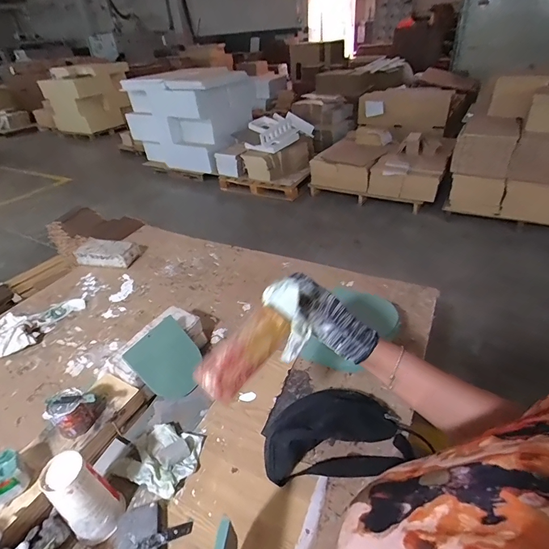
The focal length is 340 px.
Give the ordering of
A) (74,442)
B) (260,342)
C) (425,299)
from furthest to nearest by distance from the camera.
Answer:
(425,299) > (74,442) > (260,342)

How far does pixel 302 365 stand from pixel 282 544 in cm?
38.6

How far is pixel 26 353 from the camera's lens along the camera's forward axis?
990 mm

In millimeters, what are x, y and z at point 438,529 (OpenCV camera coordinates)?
(104, 162, 216)

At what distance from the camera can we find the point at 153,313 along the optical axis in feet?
3.578

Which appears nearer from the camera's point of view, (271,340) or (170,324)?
(271,340)

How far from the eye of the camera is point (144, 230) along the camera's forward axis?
1.579 meters

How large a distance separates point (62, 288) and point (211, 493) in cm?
99.5

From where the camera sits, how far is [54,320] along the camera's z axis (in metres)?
1.082

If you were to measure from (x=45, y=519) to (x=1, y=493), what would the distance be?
0.087 m

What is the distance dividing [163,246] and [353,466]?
3.876 ft

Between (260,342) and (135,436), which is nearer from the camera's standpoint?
(260,342)

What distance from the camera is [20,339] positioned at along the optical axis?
0.974 m

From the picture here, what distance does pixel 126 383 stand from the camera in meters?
0.784

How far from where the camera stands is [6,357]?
980mm

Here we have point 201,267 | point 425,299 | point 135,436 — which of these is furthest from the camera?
point 201,267

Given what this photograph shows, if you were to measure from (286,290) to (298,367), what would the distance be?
1.638 ft

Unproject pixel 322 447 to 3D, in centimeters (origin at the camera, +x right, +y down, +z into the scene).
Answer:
(9.8, 35.2, 68.8)

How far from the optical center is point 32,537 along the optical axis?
57.4 centimetres

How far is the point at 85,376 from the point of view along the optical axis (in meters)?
0.921

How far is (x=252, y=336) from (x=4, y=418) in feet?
2.557

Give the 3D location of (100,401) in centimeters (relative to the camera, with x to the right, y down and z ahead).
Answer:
(-39.0, 28.5, 75.9)

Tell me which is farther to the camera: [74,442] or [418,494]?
[74,442]
